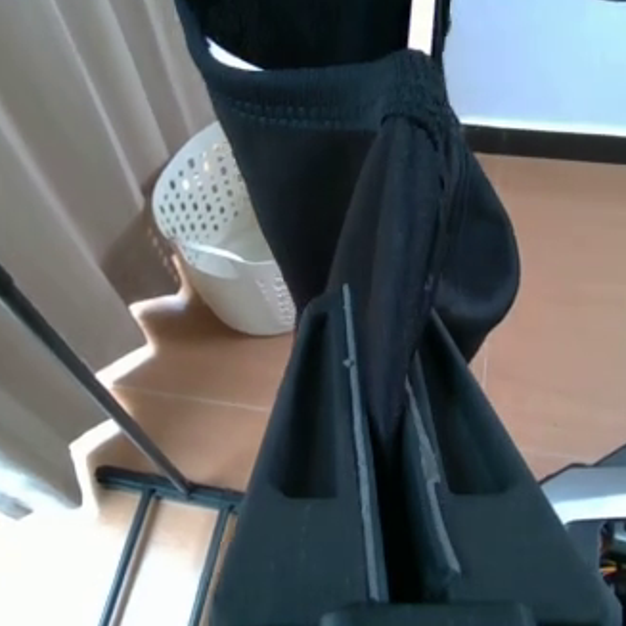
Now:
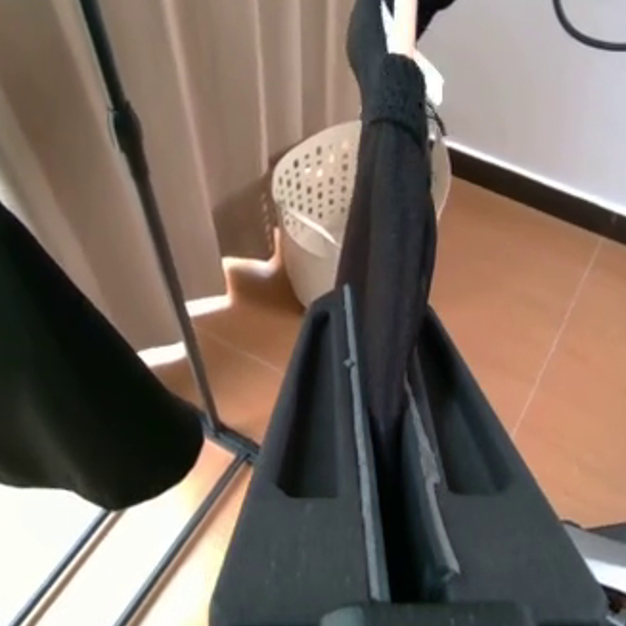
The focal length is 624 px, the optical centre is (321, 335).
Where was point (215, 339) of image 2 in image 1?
[152, 394]
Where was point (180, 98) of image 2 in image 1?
[20, 165]
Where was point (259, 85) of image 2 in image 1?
[102, 118]
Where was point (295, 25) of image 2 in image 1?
[119, 41]
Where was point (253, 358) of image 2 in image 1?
[199, 400]
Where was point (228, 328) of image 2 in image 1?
[160, 378]
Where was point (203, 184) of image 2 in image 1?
[81, 244]
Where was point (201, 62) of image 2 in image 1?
[29, 117]
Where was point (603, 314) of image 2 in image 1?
[527, 234]
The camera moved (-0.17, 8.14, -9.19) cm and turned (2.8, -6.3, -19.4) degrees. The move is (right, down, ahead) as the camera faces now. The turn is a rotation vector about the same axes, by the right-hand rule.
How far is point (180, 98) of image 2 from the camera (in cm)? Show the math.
Match in image 1: (20, 165)
Lens distortion: small
Without the rotation = (20, 165) rotated by (-2.8, 6.3, 19.4) degrees = (166, 129)
Disparity in y = 129 - 98 = 31 px
Pixels from centre = 129 - 335 = -206 px
Depth = (focal length * move down - pixels from centre * move ahead) / disparity = (624 * 8.14 - (-206) * (-9.19)) / 31 = (5079.36 - 1893.14) / 31 = 3186.22 / 31 = 102.8 cm
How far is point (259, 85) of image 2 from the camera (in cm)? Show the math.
Match in image 1: (102, 118)
Lens distortion: small
Without the rotation = (102, 118) rotated by (-2.8, 6.3, 19.4) degrees = (253, 110)
Disparity in y = 110 - 85 = 25 px
Pixels from centre = 110 - 335 = -225 px
Depth = (focal length * move down - pixels from centre * move ahead) / disparity = (624 * 8.14 - (-225) * (-9.19)) / 25 = (5079.36 - 2067.75) / 25 = 3011.61 / 25 = 120.5 cm
